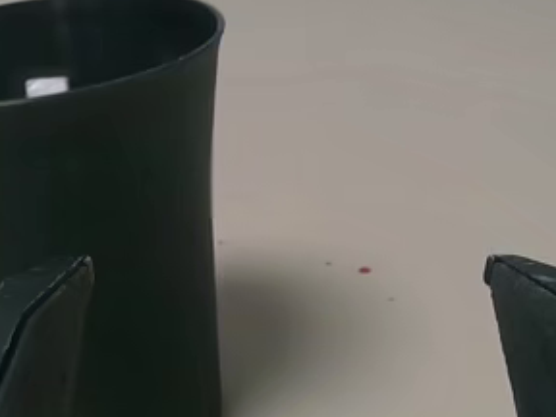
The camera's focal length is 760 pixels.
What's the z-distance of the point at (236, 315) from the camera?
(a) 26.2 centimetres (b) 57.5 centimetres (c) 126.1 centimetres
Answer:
a
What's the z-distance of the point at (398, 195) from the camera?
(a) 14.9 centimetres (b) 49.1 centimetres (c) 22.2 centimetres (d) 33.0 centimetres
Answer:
d
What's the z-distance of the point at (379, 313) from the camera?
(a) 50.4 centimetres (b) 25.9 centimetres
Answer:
b
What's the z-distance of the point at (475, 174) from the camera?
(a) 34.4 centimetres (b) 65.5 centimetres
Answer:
a
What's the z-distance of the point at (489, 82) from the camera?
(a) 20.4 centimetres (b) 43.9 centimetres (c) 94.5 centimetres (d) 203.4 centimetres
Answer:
b
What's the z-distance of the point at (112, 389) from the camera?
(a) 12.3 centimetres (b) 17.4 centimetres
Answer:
b
